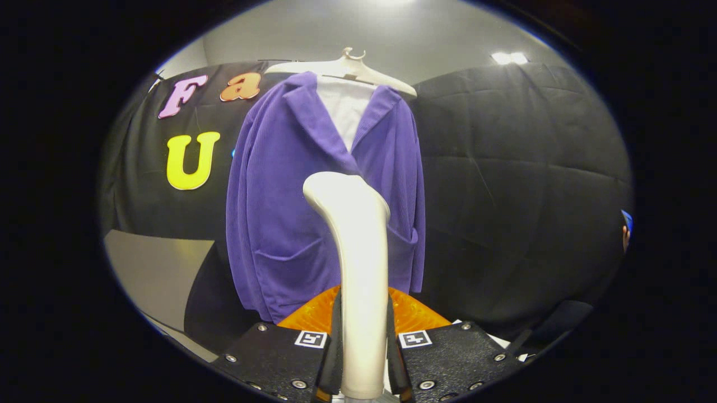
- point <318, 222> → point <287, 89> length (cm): 29.9
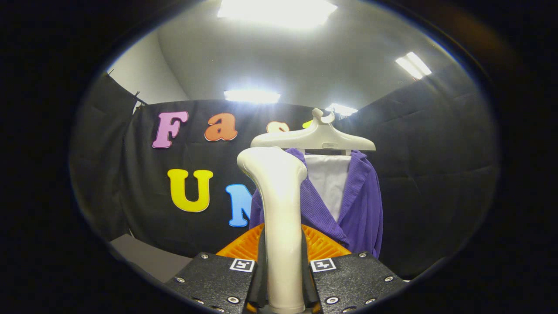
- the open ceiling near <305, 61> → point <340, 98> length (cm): 131.7
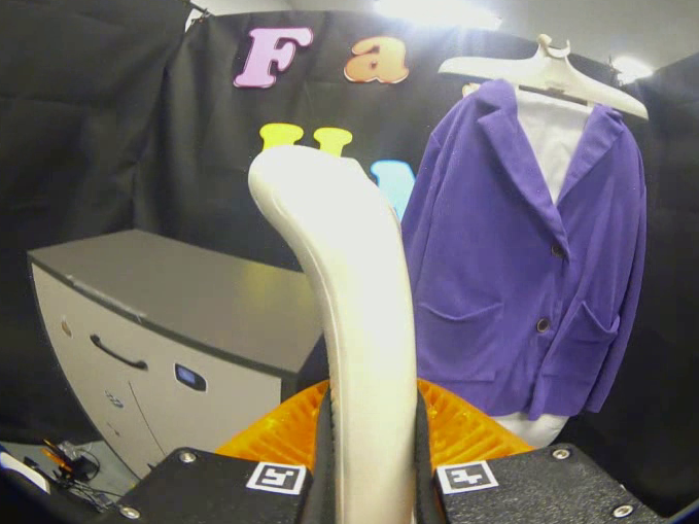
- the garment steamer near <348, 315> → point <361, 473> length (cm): 6.7
